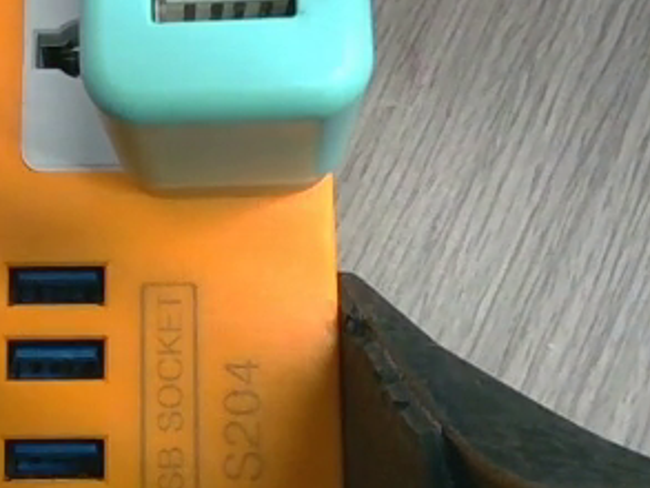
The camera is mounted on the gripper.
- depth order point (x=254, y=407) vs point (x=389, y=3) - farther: Point (x=389, y=3).
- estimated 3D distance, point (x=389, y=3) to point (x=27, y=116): 77 mm.
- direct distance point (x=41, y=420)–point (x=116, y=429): 9 mm.
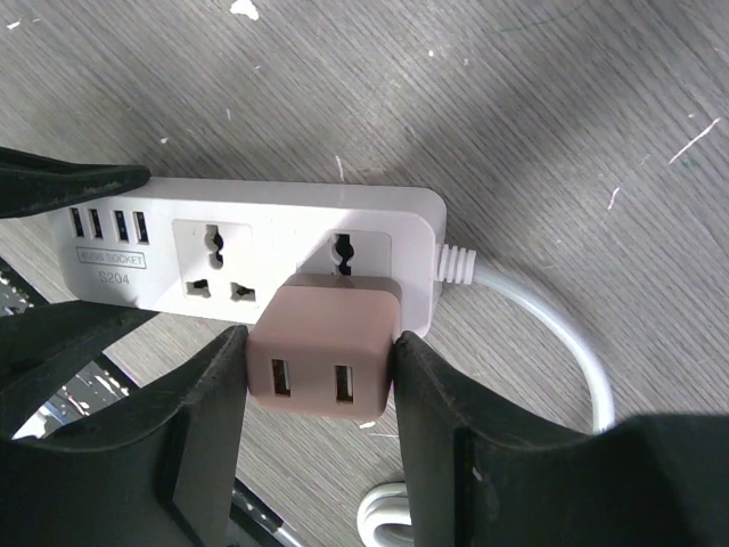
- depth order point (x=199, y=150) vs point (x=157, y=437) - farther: Point (x=199, y=150).
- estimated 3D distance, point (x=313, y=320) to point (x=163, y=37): 127 mm.
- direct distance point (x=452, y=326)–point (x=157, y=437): 150 mm.
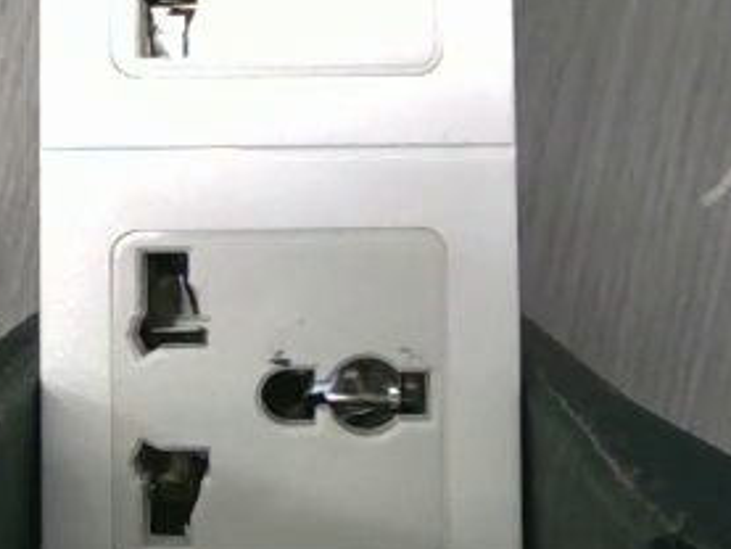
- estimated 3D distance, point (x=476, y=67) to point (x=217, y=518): 53 mm.
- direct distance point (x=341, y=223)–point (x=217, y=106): 17 mm.
